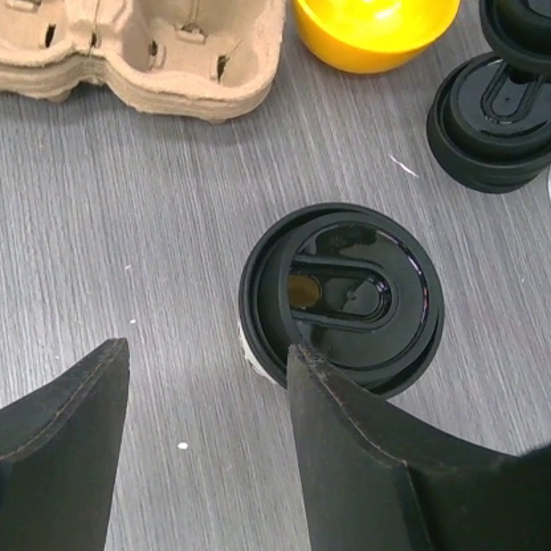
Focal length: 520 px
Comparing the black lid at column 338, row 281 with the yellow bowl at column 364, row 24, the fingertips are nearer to the black lid.
